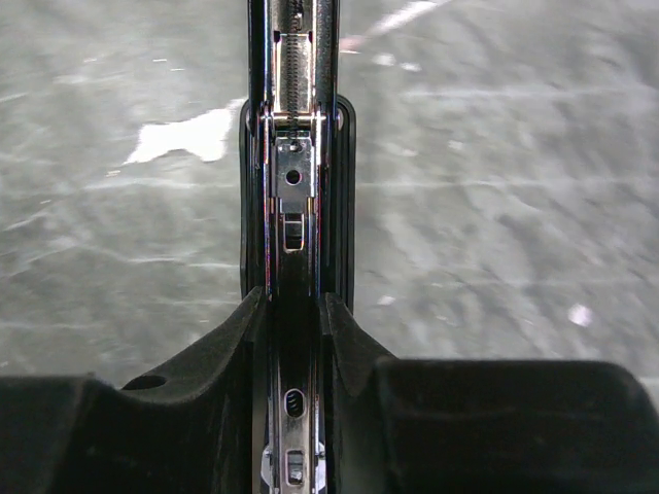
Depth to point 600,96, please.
0.142 meters.
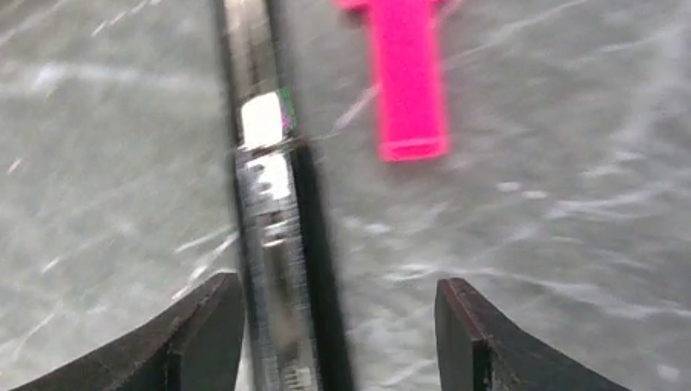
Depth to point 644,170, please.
0.264 meters.
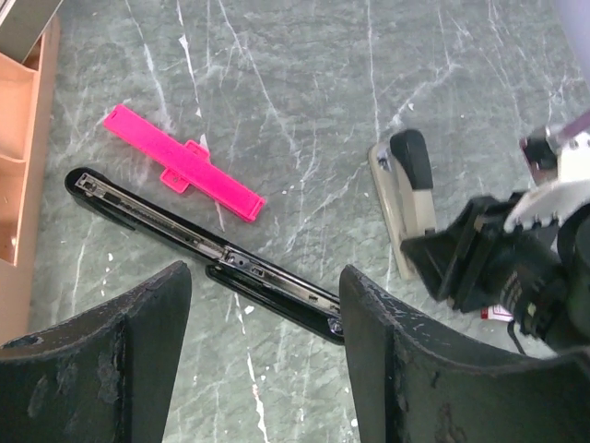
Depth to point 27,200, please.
0.291 meters.
